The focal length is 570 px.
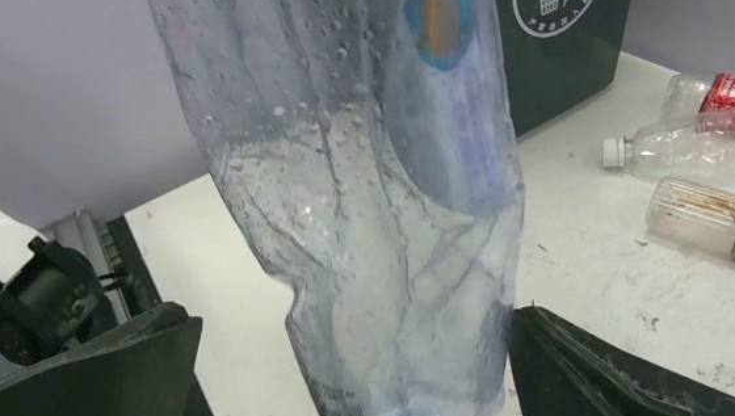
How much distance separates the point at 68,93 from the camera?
674mm

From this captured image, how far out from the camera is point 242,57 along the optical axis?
0.280 feet

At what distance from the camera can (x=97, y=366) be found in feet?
0.31

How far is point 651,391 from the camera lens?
0.281ft

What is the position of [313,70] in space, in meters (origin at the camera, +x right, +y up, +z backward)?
(-0.008, 0.020, -0.084)

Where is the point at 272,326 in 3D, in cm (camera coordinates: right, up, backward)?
(-9.3, -11.5, -54.8)

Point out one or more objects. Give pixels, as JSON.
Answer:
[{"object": "crumpled clear bottle", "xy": [374, 194]}]

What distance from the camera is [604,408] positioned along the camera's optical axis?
0.09 meters

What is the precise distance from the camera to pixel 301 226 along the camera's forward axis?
9.8 cm

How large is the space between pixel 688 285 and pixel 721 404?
0.48 m

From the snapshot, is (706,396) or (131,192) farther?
(131,192)

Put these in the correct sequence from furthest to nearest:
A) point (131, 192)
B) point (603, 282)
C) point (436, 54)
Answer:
point (131, 192)
point (603, 282)
point (436, 54)

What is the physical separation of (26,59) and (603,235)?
643 mm

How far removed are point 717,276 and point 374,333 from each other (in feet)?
1.65

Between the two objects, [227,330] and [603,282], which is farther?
[227,330]

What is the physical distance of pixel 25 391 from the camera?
8.3 cm

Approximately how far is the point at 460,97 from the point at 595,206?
0.56 meters

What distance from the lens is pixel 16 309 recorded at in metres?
0.42
